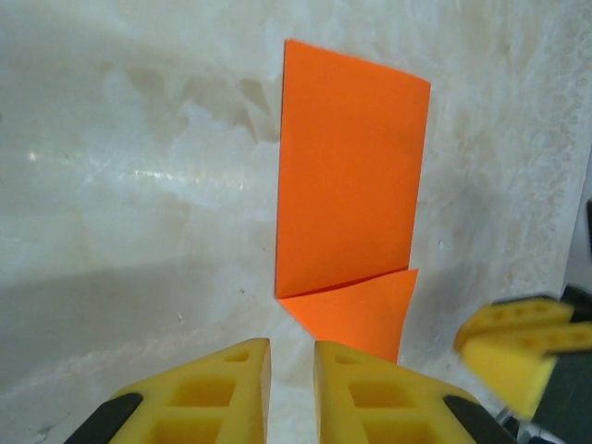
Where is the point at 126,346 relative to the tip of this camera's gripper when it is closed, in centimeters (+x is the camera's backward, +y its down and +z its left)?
(-1.6, 0.3, 5.1)

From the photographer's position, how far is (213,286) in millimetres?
127

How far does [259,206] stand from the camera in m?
0.135

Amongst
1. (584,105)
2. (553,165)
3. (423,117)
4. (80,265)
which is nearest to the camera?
(80,265)

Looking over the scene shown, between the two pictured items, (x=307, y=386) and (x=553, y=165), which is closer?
(x=307, y=386)

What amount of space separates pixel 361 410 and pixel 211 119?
93mm

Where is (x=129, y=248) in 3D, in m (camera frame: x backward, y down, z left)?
(-0.106, 0.007, 0.047)

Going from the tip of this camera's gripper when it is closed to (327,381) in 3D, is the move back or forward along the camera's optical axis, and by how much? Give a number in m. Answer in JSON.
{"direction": "back", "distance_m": 0.024}

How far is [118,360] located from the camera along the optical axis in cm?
10.9

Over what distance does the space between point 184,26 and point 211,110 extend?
25 mm

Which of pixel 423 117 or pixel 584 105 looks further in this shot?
pixel 584 105

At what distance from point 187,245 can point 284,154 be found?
0.050 metres

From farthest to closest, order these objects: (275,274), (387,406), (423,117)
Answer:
(423,117), (275,274), (387,406)

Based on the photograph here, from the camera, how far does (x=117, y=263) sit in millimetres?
104

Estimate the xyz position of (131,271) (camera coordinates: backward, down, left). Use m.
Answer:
(-0.107, 0.014, 0.047)

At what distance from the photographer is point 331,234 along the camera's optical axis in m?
0.165

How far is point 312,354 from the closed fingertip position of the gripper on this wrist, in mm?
82

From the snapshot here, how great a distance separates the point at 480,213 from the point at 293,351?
0.199 meters

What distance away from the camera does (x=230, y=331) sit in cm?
13.6

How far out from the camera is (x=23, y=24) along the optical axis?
0.081 metres

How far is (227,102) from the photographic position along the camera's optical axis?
11.9cm

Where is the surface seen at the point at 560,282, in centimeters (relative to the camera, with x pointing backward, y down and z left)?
(-54.0, 8.6, -40.5)

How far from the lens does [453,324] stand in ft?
0.927

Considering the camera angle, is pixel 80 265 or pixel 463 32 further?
pixel 463 32

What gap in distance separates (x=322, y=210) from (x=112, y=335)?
92 millimetres

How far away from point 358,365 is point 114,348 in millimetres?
74

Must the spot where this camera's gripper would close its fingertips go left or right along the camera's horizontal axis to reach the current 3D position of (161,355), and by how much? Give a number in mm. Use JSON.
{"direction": "left", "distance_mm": 43}
